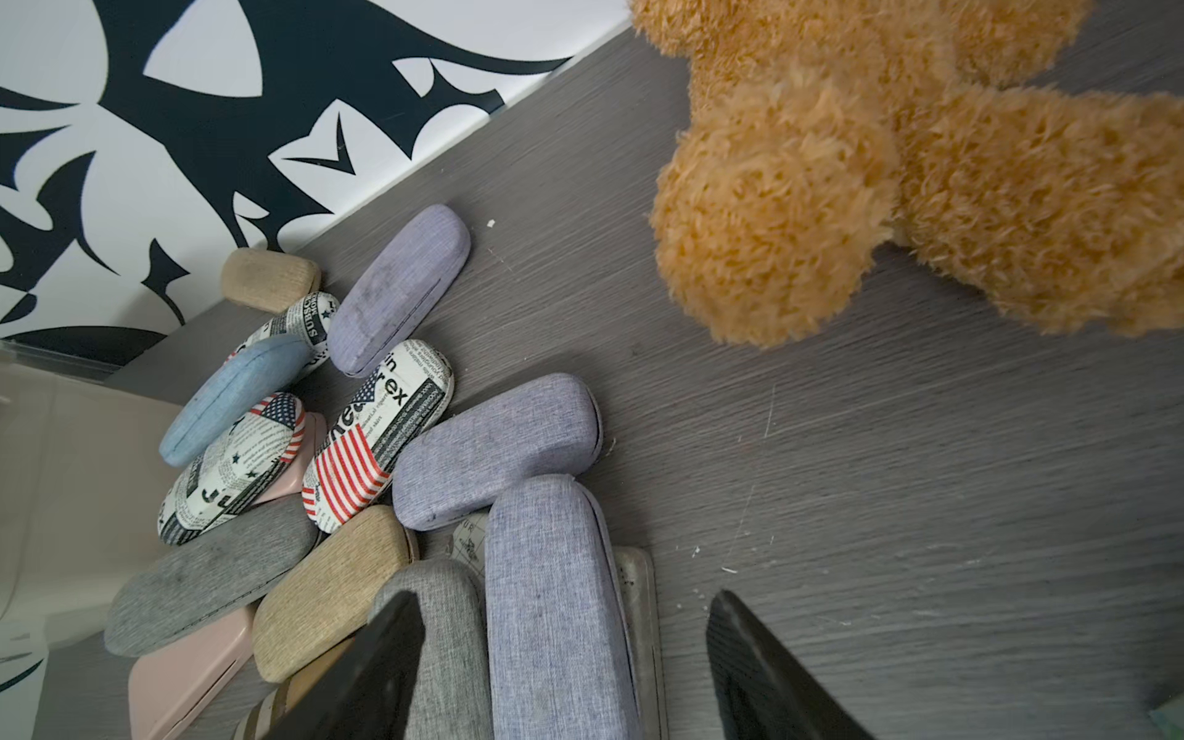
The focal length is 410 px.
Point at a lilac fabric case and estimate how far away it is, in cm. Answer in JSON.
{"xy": [409, 275], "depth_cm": 33.2}
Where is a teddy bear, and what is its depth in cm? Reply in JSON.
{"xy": [865, 134], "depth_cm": 10.4}
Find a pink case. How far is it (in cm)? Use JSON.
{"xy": [290, 481], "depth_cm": 32.5}
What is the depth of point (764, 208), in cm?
10.1
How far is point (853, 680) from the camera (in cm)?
18.5
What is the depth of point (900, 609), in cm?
18.4
